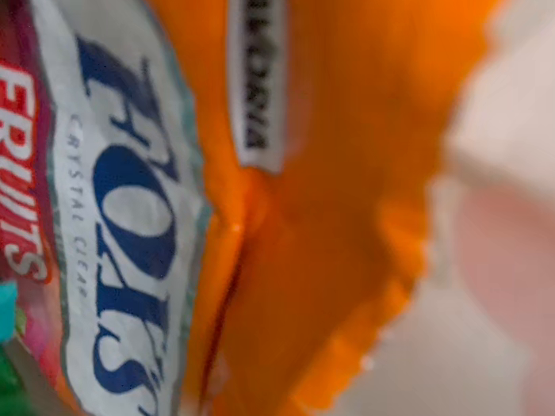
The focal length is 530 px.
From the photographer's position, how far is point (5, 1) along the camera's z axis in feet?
0.240

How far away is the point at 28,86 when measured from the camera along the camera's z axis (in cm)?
7.9

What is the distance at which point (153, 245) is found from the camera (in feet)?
0.249

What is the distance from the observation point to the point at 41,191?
0.086m

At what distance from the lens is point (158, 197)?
73 millimetres

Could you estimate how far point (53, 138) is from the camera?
8.0 cm

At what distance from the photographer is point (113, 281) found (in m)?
0.083

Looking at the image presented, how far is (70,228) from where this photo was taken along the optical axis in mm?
85

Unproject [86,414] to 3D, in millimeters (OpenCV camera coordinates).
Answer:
(-36, 38, 98)

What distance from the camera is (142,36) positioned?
2.49 inches
